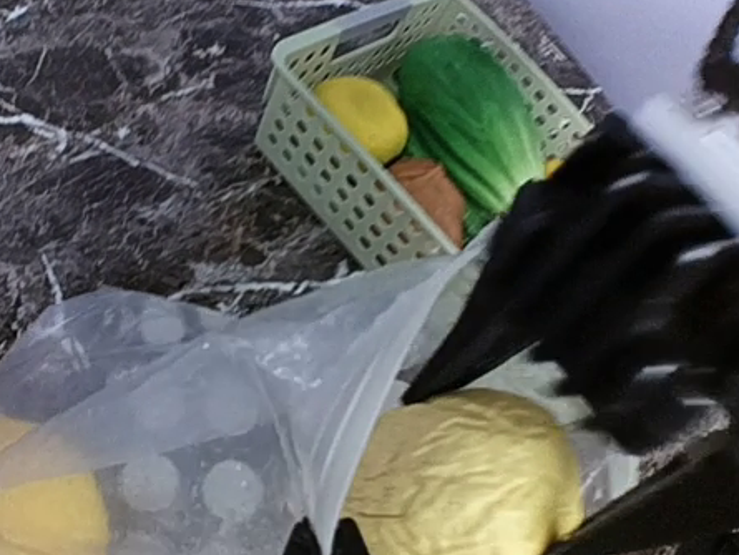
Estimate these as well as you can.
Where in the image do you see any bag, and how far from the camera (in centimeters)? (37,529), 18.5 centimetres
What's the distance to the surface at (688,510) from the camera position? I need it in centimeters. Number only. 11.1
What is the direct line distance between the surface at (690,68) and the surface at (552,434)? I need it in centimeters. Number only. 64.1
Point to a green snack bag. green snack bag not visible
